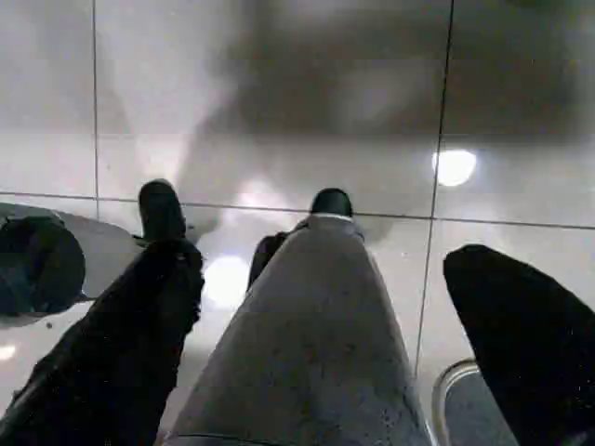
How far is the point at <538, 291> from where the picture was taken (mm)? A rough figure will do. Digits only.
70
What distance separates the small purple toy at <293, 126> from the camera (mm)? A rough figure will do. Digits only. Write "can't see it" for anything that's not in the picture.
can't see it
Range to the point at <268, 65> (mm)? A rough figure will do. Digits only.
469
